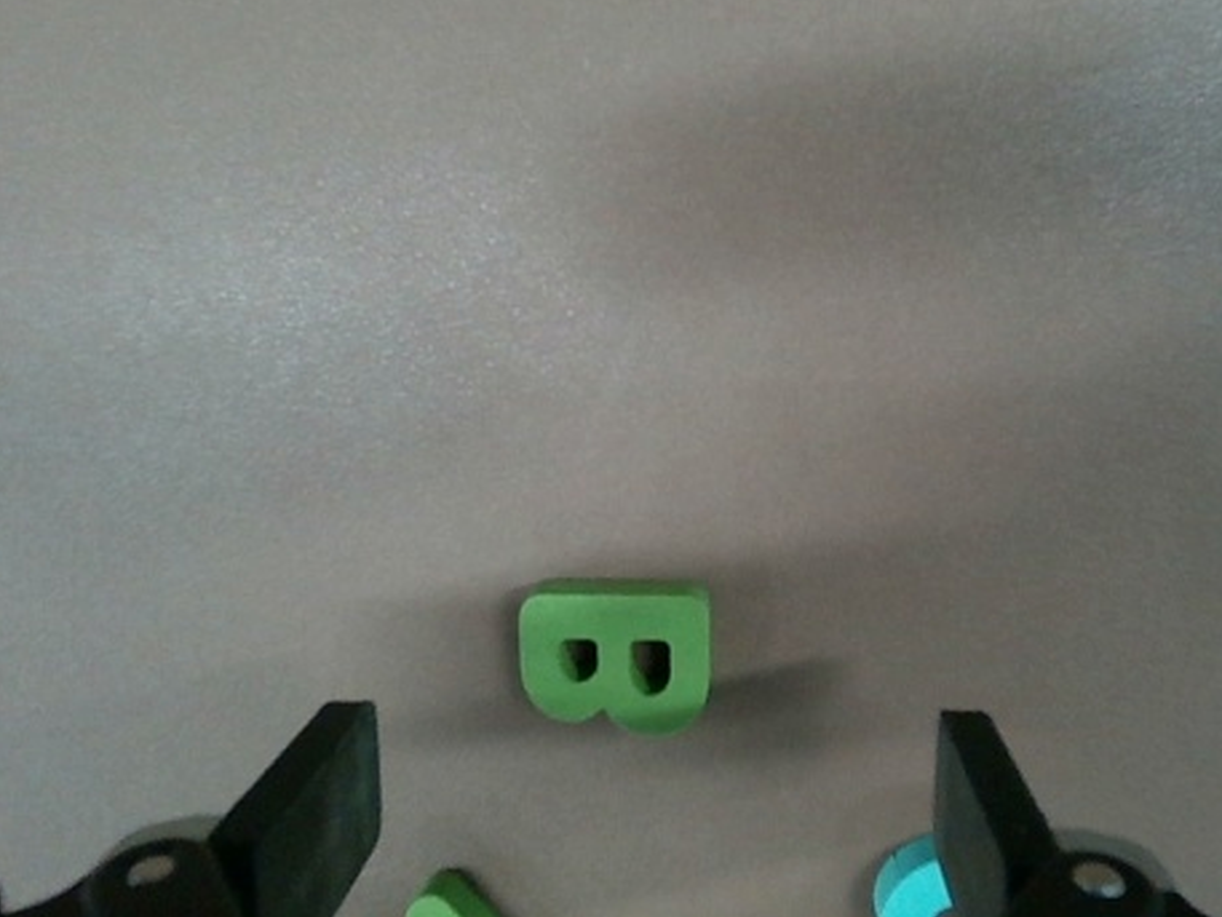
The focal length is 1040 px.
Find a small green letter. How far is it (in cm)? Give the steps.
Position in the image: (621, 650)
Edge pixels: (520, 657), (709, 657)
Apparent size = 709 − 520 = 189 px
Actual size ≈ 3.1 cm
Depth = focal length × actual size ÷ apparent size = 1040 × 3.1 ÷ 189 = 17.1 cm
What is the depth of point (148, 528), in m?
0.176
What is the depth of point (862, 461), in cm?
17.3
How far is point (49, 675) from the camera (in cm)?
18.0
